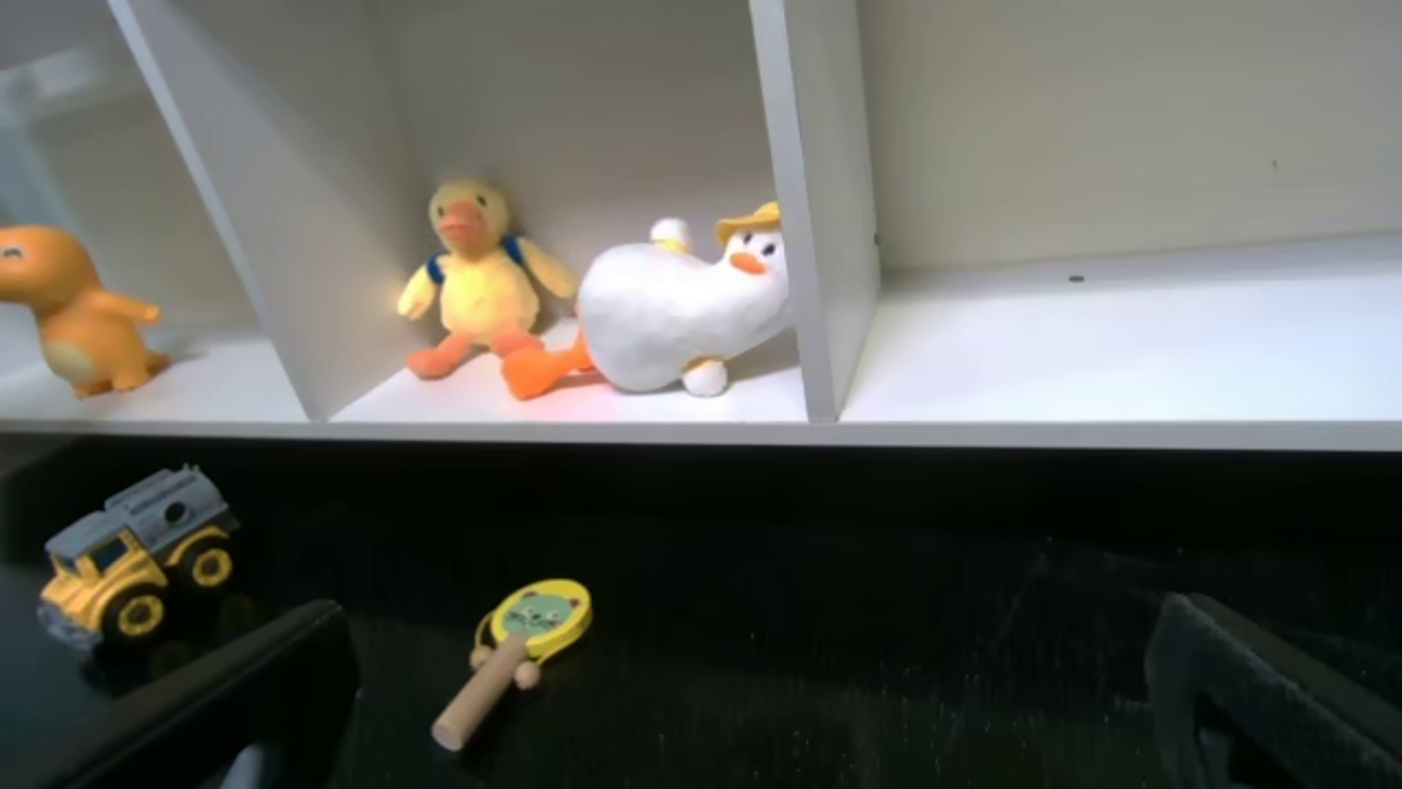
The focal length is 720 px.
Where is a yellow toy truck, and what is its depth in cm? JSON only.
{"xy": [143, 546], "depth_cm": 41.9}
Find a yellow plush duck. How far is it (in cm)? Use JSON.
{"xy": [489, 294], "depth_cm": 47.1}
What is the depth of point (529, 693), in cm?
32.4
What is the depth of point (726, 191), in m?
0.461
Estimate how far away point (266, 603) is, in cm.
42.9
